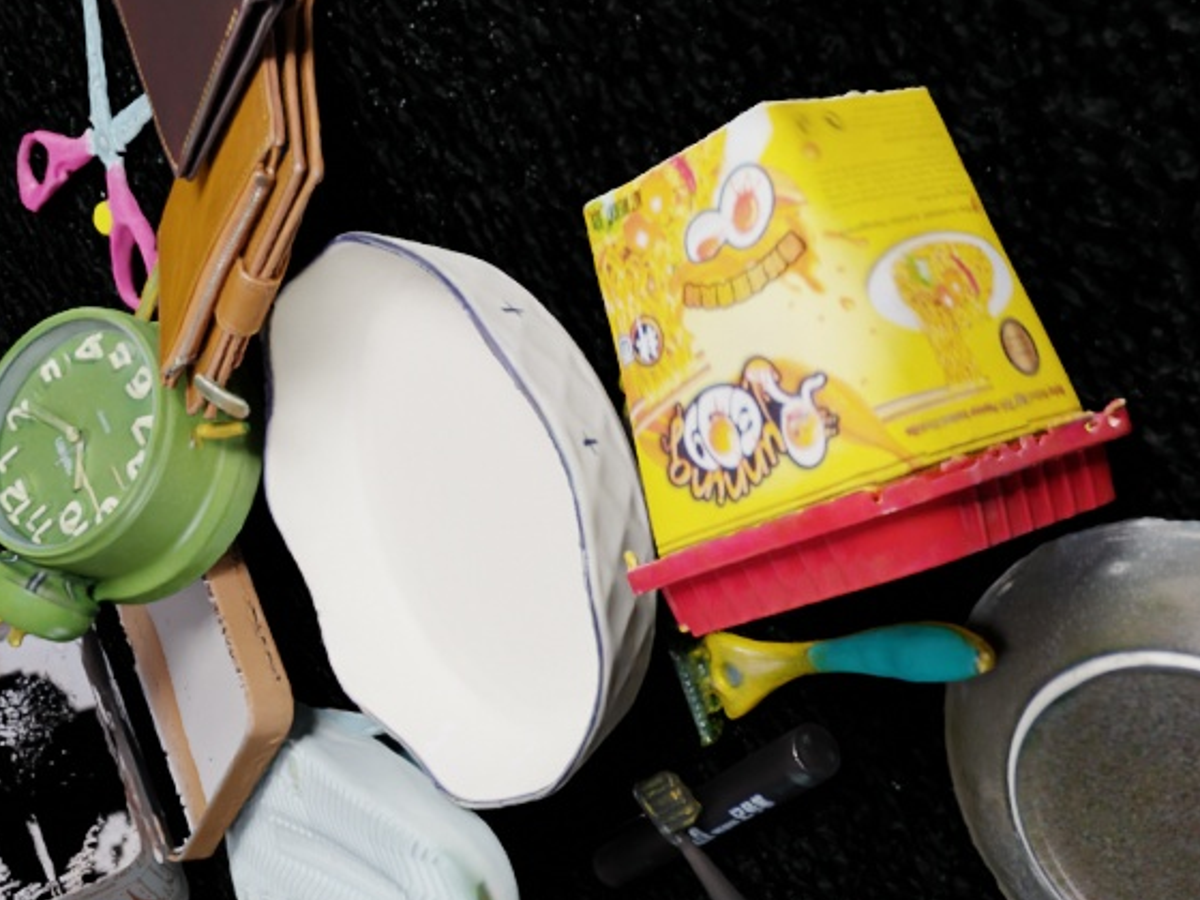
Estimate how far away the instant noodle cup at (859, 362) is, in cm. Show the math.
Endpoints: (630, 576), (1129, 430)
Actual size ~ 14.2 cm
Size in pixels = sqrt((1129 - 630)**2 + (576 - 430)**2) = 520 px
Focal length ~ 1970 px
Distance from the camera = focal length * actual size / size in pixels = 1970 * 14.2 / 520 = 53.8 cm
